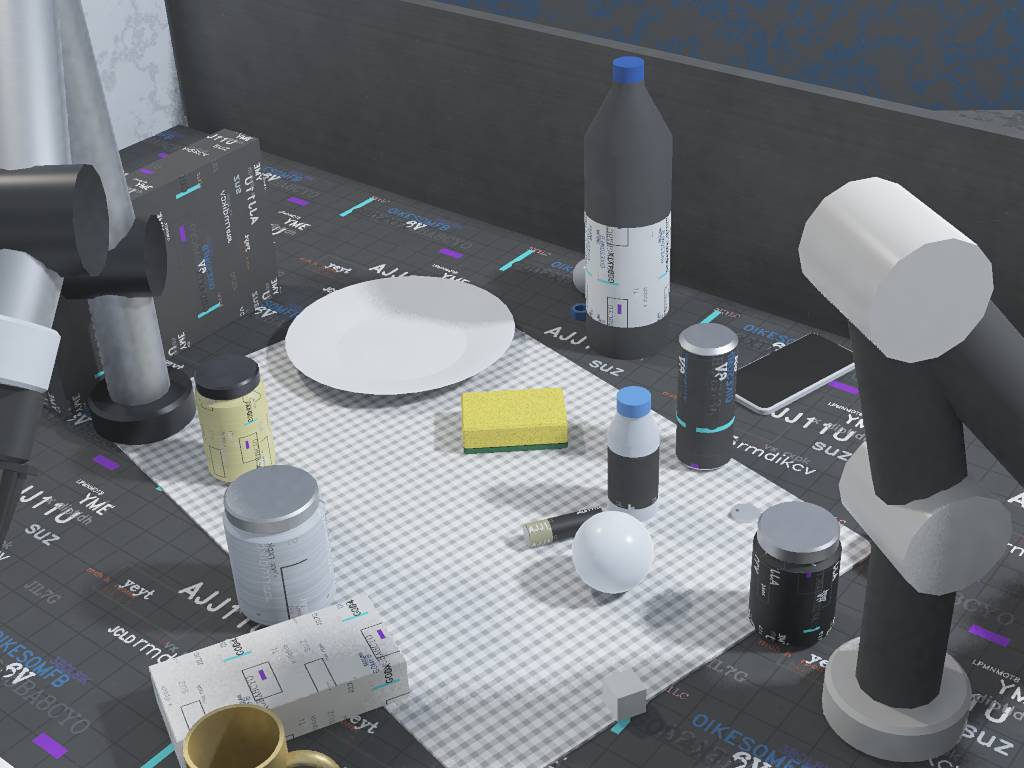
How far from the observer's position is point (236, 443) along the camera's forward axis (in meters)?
1.319

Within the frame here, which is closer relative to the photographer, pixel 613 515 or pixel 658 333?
pixel 613 515

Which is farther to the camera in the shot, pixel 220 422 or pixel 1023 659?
pixel 220 422

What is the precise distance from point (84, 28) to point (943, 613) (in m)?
0.825

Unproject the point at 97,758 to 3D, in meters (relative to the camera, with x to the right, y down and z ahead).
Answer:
(-0.310, 0.280, 1.073)

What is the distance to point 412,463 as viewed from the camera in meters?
1.367

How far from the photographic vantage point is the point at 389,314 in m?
1.599

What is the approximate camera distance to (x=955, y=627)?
3.786 ft

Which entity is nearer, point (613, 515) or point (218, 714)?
point (218, 714)

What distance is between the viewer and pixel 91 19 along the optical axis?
6.327ft

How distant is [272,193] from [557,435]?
0.704 meters

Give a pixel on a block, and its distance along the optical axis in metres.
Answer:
(624, 695), 1.069 metres

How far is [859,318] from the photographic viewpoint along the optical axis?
830 mm

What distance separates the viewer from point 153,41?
202.2 cm

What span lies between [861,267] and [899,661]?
33.2cm

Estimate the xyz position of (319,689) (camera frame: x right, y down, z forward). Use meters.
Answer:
(-0.143, 0.227, 1.067)

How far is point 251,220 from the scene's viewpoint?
1589 millimetres

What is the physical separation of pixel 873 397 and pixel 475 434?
21.18 inches
